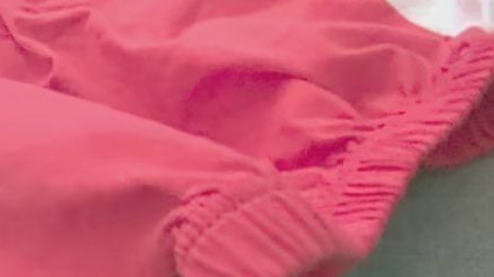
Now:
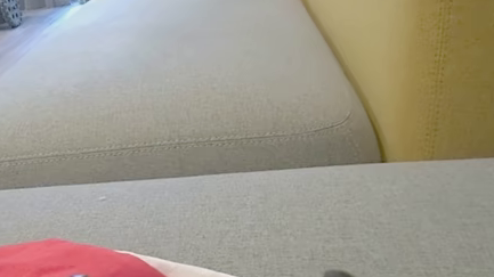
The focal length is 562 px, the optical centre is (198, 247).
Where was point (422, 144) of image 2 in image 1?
out of view
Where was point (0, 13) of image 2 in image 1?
out of view
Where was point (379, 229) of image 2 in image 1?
out of view
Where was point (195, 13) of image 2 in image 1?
out of view
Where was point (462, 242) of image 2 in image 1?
out of view
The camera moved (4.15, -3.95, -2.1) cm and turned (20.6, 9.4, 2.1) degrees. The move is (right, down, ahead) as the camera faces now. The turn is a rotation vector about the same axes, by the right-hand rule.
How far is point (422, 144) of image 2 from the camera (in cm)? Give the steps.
In image 1: out of view, so can't triangulate
Depth ≈ 57.9 cm
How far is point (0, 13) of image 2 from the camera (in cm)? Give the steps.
In image 1: out of view, so can't triangulate
Depth ≈ 316.2 cm
